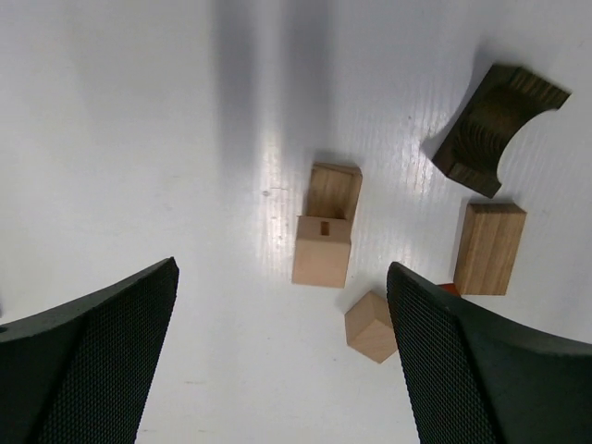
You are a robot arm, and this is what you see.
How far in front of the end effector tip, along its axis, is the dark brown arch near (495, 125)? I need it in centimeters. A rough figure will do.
Around 8cm forward.
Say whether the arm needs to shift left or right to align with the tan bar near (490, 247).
Right!
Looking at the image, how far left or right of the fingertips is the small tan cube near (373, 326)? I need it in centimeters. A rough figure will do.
From here, 6cm to the right.
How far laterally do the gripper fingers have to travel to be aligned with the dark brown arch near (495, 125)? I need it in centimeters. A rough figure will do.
For the dark brown arch near (495, 125): 11cm to the right.
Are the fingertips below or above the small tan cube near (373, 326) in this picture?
The fingertips appear above the small tan cube near (373, 326) in the picture.
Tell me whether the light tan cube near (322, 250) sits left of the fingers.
Nope.
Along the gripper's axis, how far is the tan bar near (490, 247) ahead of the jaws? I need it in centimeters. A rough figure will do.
5cm.
